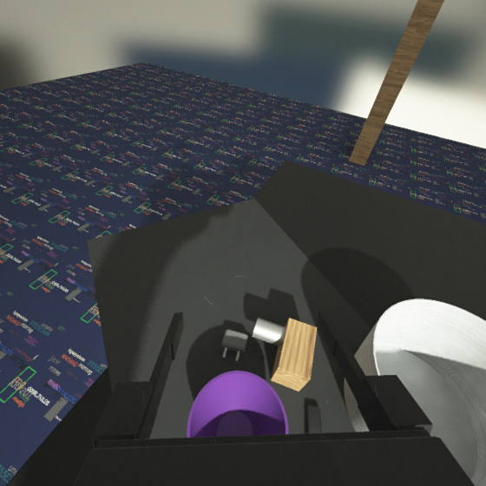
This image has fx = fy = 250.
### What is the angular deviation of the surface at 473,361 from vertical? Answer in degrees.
roughly 7 deg

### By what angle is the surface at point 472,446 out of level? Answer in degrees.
roughly 1 deg

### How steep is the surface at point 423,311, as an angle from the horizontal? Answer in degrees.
roughly 84 deg

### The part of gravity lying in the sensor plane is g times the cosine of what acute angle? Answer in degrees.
roughly 46 deg

